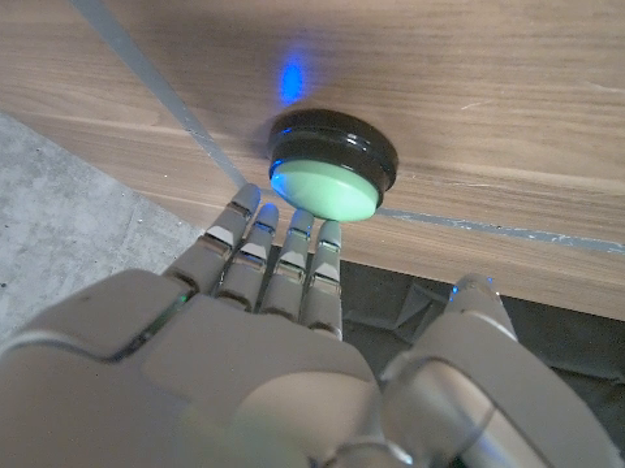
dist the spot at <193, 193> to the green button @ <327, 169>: 10 in.
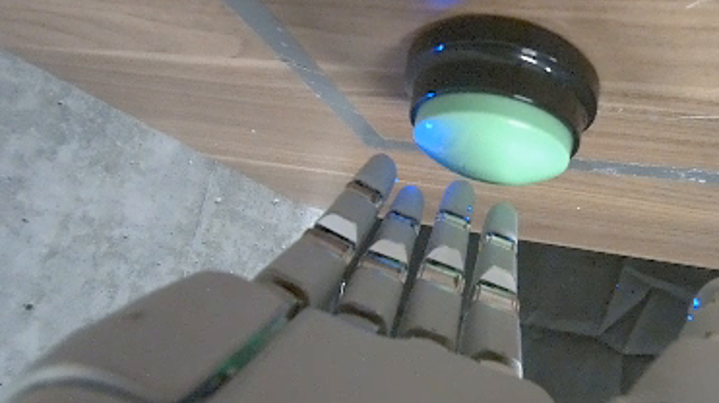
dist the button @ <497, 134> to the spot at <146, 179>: 14 in.
